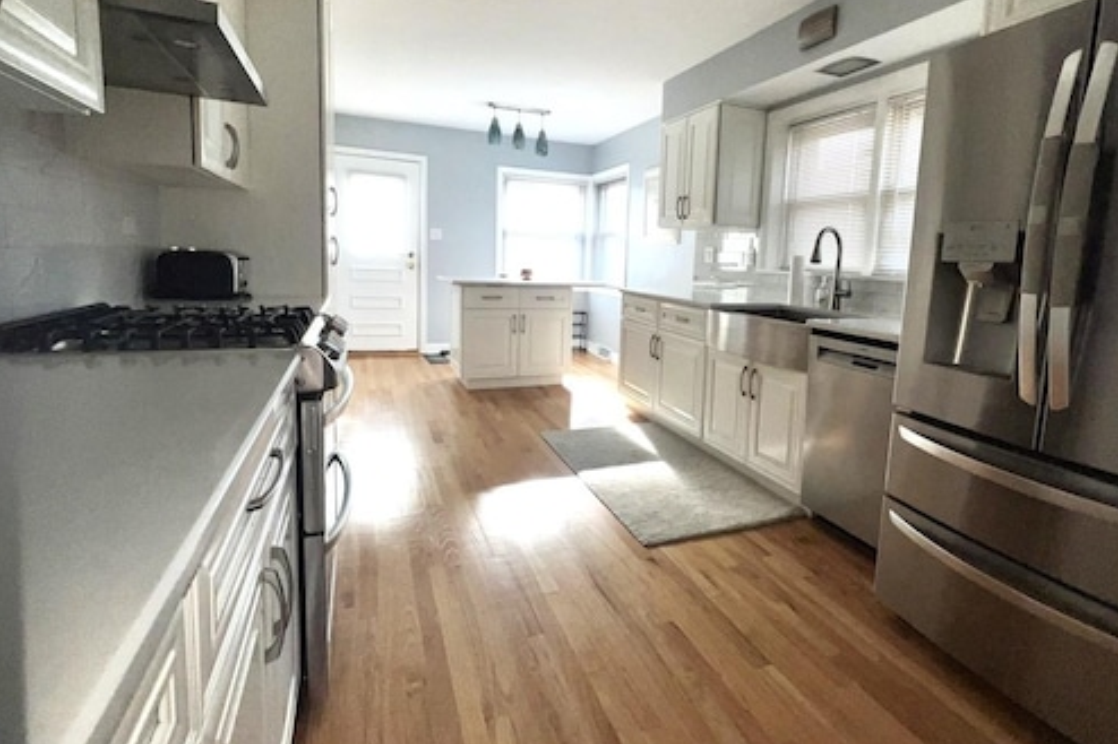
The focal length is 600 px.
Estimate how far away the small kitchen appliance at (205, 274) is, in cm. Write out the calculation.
Edges: (149, 274), (248, 274)
Actual size: about 36.4 cm
Size in pixels = 248 - 149 = 99 px
Depth = focal length * actual size / size in pixels = 600 * 36.4 / 99 = 220.6 cm
